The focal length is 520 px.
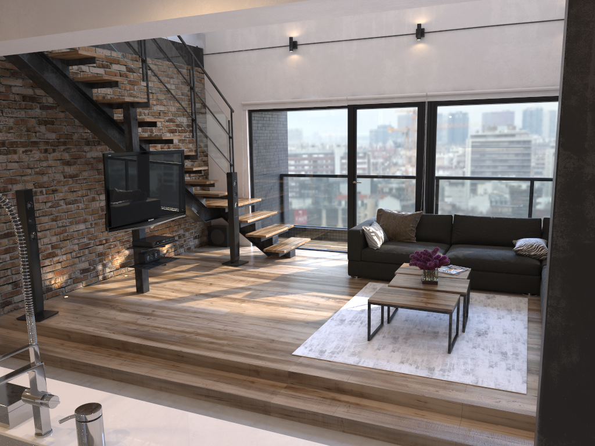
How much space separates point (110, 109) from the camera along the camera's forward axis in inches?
209

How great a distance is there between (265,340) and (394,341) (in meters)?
1.04

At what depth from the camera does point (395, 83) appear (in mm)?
6598

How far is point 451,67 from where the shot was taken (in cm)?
629

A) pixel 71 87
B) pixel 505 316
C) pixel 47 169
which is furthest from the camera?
pixel 47 169

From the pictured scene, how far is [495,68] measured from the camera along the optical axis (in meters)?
6.10

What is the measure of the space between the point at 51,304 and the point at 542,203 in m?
5.64

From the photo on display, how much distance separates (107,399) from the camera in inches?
73.3

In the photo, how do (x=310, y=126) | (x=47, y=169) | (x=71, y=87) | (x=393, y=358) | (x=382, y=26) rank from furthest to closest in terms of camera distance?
(x=310, y=126)
(x=382, y=26)
(x=47, y=169)
(x=71, y=87)
(x=393, y=358)

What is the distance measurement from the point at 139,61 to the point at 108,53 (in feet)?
3.86

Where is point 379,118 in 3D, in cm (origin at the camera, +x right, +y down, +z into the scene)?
(108, -149, 685)

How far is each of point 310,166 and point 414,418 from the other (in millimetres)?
4672

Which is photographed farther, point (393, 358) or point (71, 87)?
point (71, 87)

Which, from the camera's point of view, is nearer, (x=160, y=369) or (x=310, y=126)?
(x=160, y=369)

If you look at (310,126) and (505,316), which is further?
(310,126)

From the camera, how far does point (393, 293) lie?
13.9 feet

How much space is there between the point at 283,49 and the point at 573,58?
680 cm

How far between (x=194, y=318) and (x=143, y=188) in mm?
1471

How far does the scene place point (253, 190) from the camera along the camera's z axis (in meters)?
7.77

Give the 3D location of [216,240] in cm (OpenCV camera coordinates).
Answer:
(-124, 14, 789)

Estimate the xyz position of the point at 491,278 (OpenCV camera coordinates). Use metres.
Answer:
(2.01, 0.49, 5.33)

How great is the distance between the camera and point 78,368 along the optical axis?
4129mm

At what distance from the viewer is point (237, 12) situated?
2.46 meters
